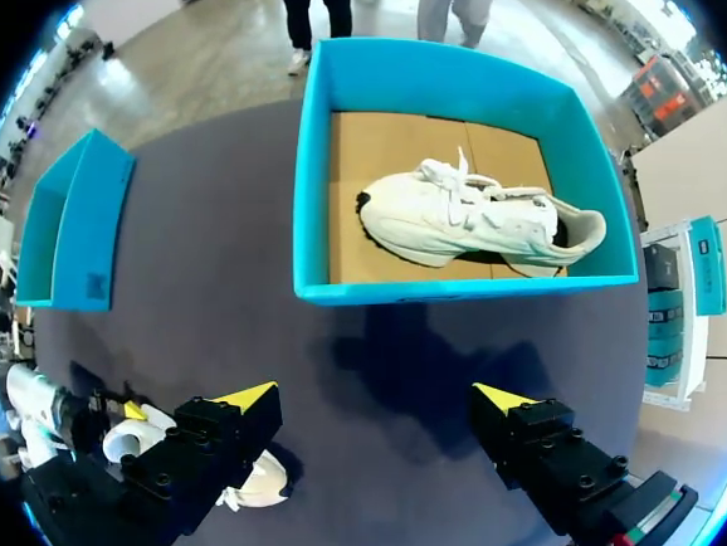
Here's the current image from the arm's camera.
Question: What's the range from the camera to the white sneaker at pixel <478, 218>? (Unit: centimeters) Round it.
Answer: I'd estimate 23 cm.

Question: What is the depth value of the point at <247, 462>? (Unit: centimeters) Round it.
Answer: 7 cm.

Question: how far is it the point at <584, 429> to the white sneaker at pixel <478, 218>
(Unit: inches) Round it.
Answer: Approximately 17 in.

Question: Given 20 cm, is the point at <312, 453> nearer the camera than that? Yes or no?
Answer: No

